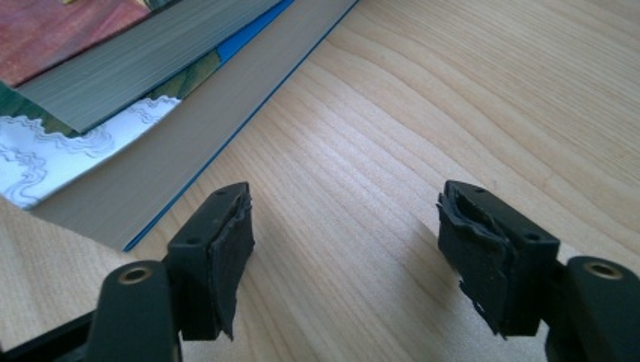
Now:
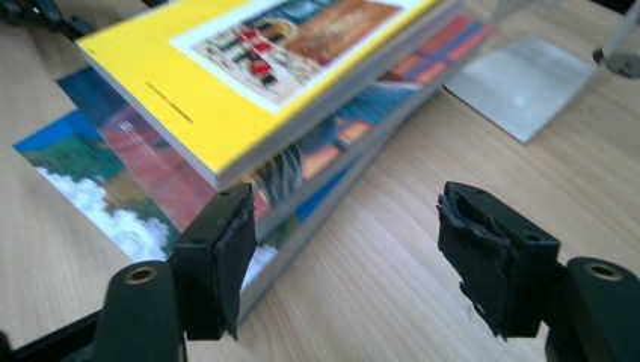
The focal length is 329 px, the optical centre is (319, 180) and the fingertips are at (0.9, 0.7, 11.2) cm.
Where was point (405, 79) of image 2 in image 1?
out of view
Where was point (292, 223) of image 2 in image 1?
[205, 63]
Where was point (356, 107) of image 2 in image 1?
out of view
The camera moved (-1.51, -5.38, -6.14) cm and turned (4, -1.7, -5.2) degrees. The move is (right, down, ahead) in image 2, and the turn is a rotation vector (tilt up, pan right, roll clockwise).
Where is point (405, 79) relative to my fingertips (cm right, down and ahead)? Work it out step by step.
Match in image 1: out of view, so can't triangulate
Depth by eye ~ 20.0 cm
Right of the camera = (x - centre x) * depth / focal length = (405 - 319) * 20.0 / 329 = 5.2 cm
Down from the camera = (y - centre y) * depth / focal length = (79 - 180) * 20.0 / 329 = -6.1 cm
Offset = (right, down, depth) - fingertips = (5.2, -6.1, 20.0) - (0.9, 0.7, 11.2) = (4.3, -6.8, 8.8) cm
Between the fingers? no
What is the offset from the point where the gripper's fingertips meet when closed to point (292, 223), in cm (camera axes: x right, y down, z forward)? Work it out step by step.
Match in image 1: (205, 63)
Lens distortion: small
Corrected for the turn = (205, 63) rotated by (-4, 1.7, 5.2) degrees = (228, 80)
Parallax in y = 80 - 223 = -143 px
Pixels from centre = 80 - 180 = -100 px
Depth = (focal length * move down - pixels from centre * move ahead) / parallax = (329 * (-5.38) - (-100) * (-6.14)) / (-143) = (-1770.02 - 614) / (-143) = -2384.02 / (-143) = 16.7 cm
Right of the camera = (x - centre x) * depth / focal length = (292 - 319) * 16.7 / 329 = -1.4 cm
Down from the camera = (y - centre y) * depth / focal length = (223 - 180) * 16.7 / 329 = 2.2 cm
Offset = (right, down, depth) - fingertips = (-1.4, 2.2, 16.7) - (0.9, 0.7, 11.2) = (-2.3, 1.5, 5.5) cm
Between the fingers? no
